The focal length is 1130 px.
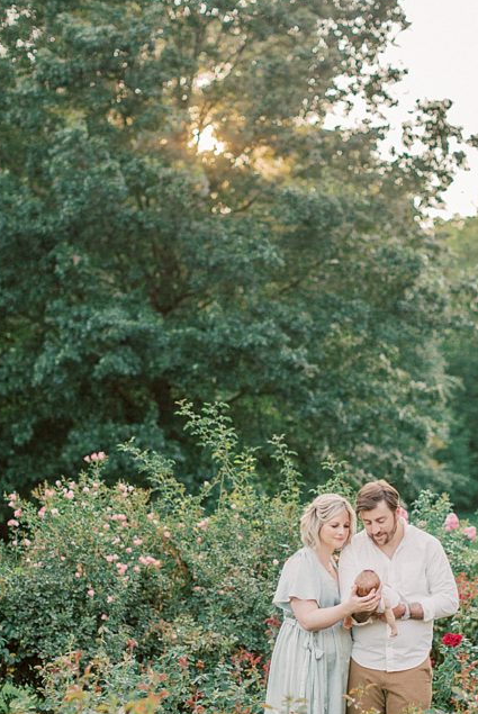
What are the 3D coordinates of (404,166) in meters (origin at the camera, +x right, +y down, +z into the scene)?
(2.55, -2.93, 17.44)

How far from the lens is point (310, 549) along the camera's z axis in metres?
4.22

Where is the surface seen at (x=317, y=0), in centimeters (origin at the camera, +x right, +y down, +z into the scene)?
(115, -515, 1657)

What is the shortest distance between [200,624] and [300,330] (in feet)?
32.2

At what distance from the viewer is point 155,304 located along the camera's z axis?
16.7 meters

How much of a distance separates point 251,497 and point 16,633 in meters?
1.59

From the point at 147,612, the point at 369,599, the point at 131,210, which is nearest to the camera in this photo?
the point at 369,599

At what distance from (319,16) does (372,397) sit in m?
5.63

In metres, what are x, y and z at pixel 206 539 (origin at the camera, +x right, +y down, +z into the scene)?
(-0.19, 1.06, 6.54)

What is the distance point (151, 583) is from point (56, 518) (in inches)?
27.6

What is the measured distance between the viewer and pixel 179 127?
1528cm

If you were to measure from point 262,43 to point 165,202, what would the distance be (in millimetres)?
2980

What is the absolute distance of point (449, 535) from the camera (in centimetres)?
653

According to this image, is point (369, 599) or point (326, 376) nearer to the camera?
point (369, 599)

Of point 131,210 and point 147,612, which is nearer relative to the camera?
point 147,612

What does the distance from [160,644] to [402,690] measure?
2.22 m

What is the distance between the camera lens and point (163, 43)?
16.1 metres

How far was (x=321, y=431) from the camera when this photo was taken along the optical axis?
15.9 metres

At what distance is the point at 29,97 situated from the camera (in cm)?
1593

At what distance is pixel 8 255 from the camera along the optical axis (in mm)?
15910

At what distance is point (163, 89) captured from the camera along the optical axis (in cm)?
1578

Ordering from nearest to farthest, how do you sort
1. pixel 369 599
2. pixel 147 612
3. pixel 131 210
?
pixel 369 599 → pixel 147 612 → pixel 131 210

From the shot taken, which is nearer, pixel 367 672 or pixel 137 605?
pixel 367 672
